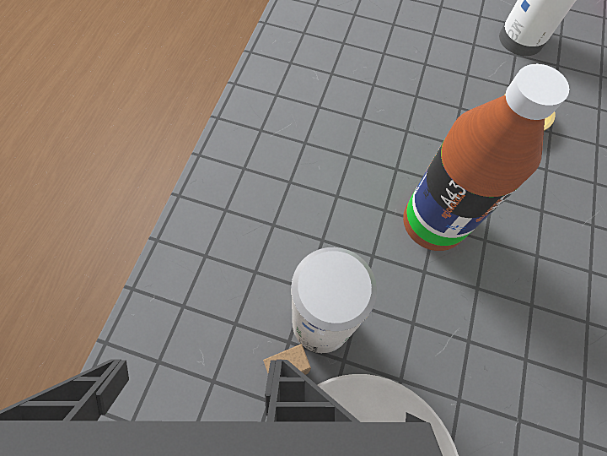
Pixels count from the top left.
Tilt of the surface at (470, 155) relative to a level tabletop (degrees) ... 64
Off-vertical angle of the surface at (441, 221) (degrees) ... 0
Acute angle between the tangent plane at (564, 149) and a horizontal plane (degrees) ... 0
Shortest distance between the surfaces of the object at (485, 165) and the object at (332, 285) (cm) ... 10
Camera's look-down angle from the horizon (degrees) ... 67
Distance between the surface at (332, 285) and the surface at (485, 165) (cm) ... 13
